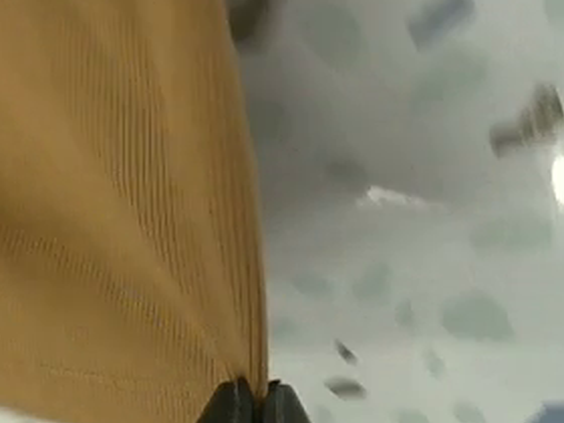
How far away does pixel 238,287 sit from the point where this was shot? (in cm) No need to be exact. Along the camera's viewing axis, pixel 238,287 is 14 centimeters out.
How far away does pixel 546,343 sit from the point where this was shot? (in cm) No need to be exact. Measured from the camera, pixel 546,343 is 22 centimeters away.
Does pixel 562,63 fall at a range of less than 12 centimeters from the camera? No.
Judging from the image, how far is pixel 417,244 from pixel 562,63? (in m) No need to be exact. Measured point to point, pixel 417,244 and pixel 562,63 are 0.06 meters apart.
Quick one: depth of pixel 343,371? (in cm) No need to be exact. The range from the camera to pixel 343,371 is 23 centimeters.
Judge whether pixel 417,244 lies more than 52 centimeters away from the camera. No.
